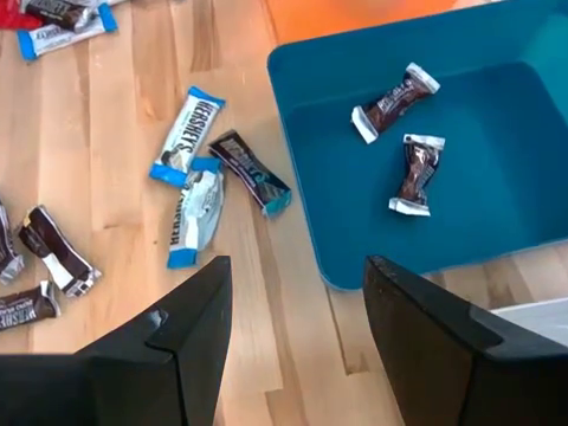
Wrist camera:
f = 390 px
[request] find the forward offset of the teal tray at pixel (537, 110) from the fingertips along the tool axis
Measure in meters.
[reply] 0.242 m forward.
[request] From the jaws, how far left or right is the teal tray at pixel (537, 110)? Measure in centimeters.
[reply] 21.8 cm right, approximately.
